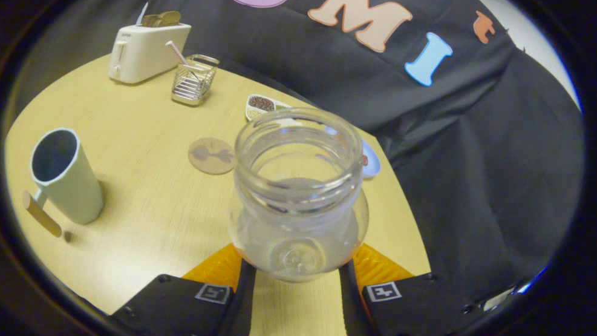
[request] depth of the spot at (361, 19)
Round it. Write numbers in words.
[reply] Fifty centimetres
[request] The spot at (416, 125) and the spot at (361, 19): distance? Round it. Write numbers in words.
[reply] Fifty-nine centimetres
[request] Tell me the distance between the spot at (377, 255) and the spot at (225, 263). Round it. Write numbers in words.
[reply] Nine centimetres
